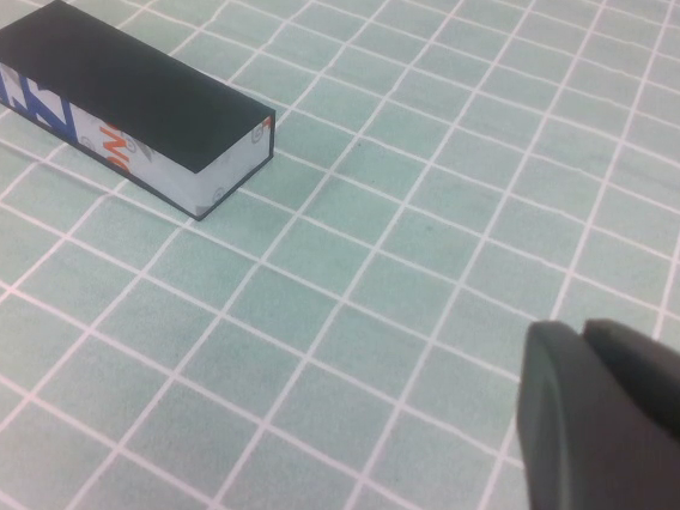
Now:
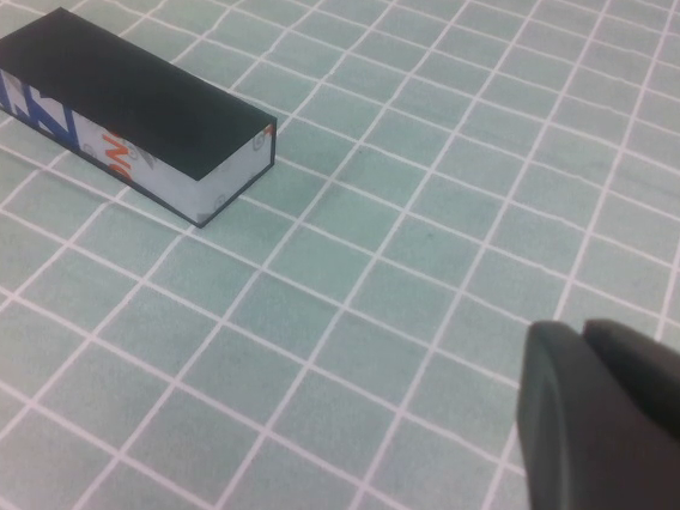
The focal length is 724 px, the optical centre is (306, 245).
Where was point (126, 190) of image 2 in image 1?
[124, 183]
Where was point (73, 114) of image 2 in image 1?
[71, 106]
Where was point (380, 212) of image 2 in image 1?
[379, 205]
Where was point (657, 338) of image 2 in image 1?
[657, 333]
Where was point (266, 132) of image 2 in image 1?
[265, 124]
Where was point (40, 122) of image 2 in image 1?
[37, 115]
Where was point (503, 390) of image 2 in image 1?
[502, 384]
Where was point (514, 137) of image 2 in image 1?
[513, 129]
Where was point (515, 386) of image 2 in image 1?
[515, 379]
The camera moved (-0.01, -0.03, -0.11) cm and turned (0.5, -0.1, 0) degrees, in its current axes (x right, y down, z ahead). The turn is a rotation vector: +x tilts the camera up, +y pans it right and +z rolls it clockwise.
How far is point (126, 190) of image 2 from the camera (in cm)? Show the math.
Match in image 1: (124, 183)
Lens distortion: small
Corrected for the turn = (124, 183) rotated by (-0.5, 0.1, 0) degrees = (125, 189)
Parallax in x = 125 - 126 = -1 px, too small to triangulate
Depth ≈ 41.9 cm
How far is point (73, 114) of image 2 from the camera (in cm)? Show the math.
Match in image 1: (71, 106)
Lens distortion: small
Corrected for the turn = (71, 106) rotated by (-0.5, 0.1, 0) degrees = (73, 113)
Parallax in y = 113 - 114 = -1 px, too small to triangulate
Depth ≈ 40.8 cm
